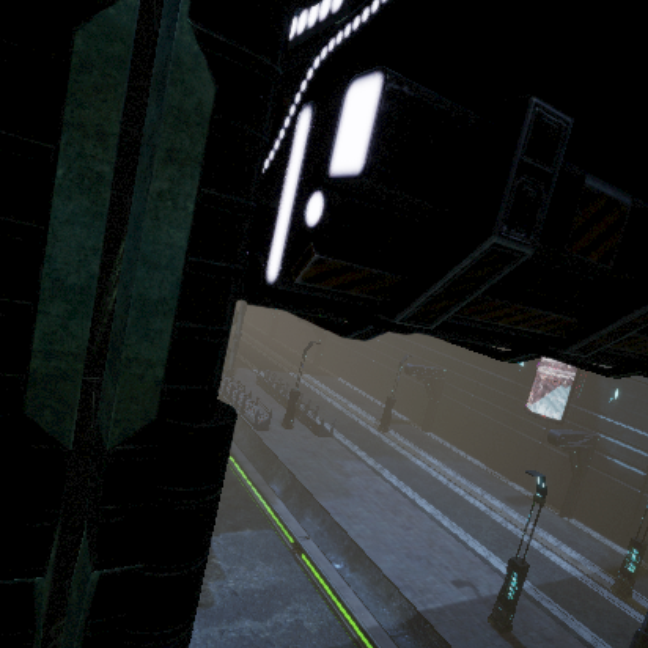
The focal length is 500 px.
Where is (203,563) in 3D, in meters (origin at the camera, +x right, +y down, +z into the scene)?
(-0.53, 1.07, 2.20)

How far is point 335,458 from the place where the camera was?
28.0 m

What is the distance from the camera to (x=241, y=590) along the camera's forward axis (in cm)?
1697

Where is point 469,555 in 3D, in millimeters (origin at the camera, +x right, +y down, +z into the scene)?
(6146, 9823, 20463)

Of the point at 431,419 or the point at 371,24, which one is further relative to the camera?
the point at 431,419

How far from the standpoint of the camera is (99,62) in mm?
1630

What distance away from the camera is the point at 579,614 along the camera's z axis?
58.9ft

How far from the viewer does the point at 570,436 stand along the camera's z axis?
82.1 feet

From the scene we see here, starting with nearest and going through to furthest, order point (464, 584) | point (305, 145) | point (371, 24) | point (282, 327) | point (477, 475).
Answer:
point (371, 24), point (305, 145), point (464, 584), point (477, 475), point (282, 327)

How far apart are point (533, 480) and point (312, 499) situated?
48.8ft

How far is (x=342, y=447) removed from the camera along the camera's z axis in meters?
30.0

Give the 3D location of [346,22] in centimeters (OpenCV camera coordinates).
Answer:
(9, -115, 201)

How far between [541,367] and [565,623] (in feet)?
52.7

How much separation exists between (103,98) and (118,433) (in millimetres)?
1143

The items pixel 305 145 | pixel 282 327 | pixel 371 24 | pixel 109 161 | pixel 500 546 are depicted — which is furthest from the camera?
pixel 282 327

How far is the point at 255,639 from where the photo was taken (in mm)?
14913

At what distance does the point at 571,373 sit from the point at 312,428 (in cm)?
1582

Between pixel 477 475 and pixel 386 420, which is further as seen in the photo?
pixel 386 420

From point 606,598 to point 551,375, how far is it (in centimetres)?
1317

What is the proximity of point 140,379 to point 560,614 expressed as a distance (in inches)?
835

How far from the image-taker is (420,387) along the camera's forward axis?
128 feet

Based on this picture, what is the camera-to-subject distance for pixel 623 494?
81.4 ft
